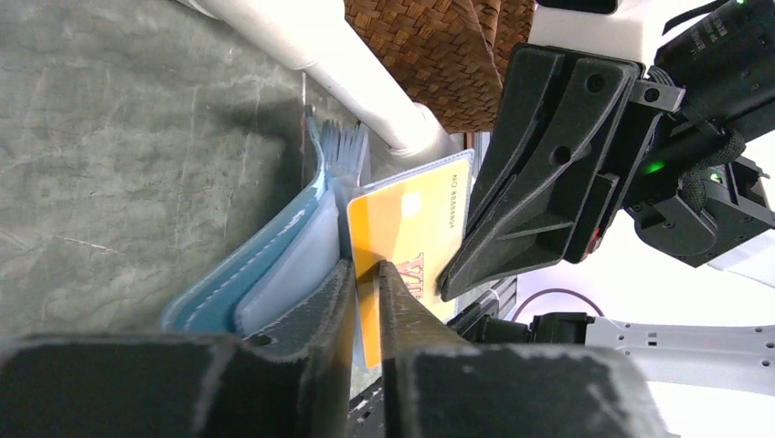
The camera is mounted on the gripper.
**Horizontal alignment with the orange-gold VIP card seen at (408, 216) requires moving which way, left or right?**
right

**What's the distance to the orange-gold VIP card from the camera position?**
14.7 cm

